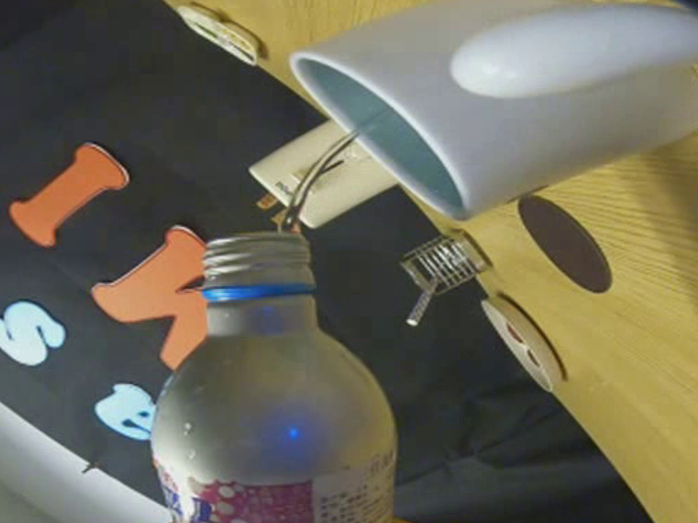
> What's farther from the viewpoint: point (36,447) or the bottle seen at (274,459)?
point (36,447)
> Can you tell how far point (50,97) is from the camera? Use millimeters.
723 mm
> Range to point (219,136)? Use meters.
0.83 m
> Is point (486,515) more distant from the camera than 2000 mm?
nope
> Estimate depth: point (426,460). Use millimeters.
1275 mm
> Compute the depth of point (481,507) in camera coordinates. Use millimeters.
1103 mm
